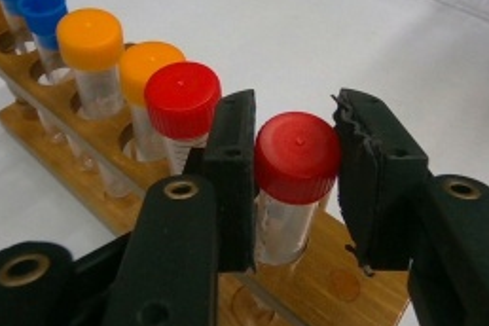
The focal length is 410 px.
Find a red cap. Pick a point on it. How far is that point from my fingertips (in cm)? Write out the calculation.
Where the fingertips would meet: at (292, 139), depth ≈ 11.4 cm
Red cap: at (298, 150), depth ≈ 8.8 cm
Ahead = object depth - fingertip depth = 8.8 - 11.4 = -2.6 cm
Right of the fingertips ≈ -0.1 cm
Down from the fingertips ≈ 0.1 cm
Distance = √(ahead² + right² + down²) = √((-2.6)² + (-0.1)² + 0.1²) = 2.6 cm
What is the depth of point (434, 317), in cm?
6.5
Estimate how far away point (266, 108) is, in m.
0.290
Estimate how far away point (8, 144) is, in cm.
25.6
